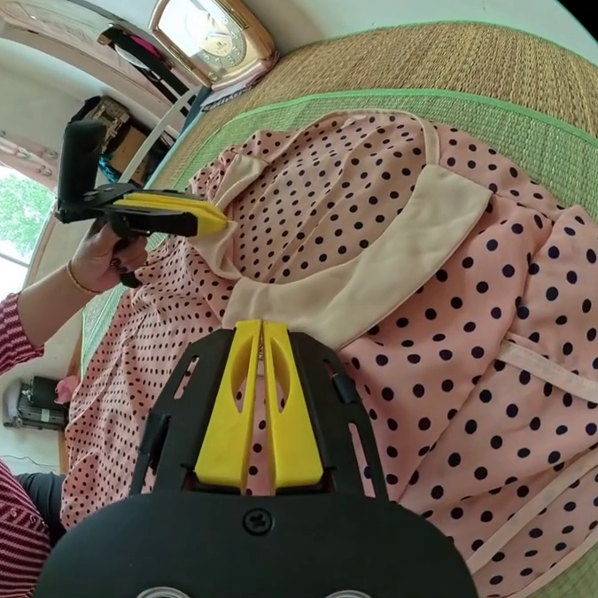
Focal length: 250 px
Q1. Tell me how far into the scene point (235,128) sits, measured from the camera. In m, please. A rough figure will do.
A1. 0.47 m

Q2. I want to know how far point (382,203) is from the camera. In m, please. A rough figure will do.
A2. 0.19 m

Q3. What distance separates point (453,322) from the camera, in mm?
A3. 134 mm

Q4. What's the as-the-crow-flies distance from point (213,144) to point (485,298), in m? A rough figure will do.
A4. 0.61 m

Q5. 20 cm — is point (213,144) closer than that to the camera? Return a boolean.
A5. False

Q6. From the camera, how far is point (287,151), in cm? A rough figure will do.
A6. 31 cm

